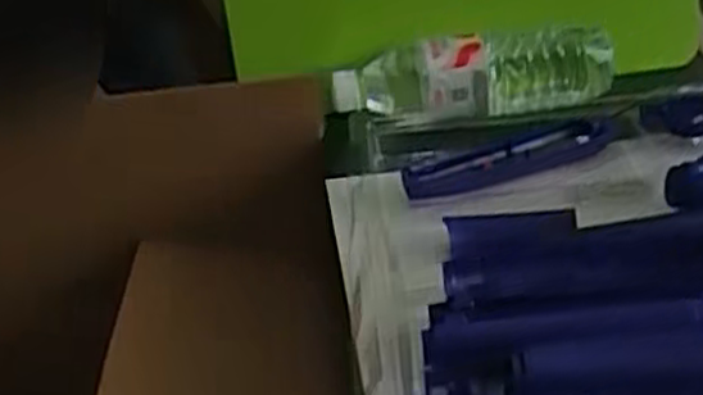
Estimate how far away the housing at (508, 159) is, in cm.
71.4
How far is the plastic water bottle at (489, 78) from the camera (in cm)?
79.3
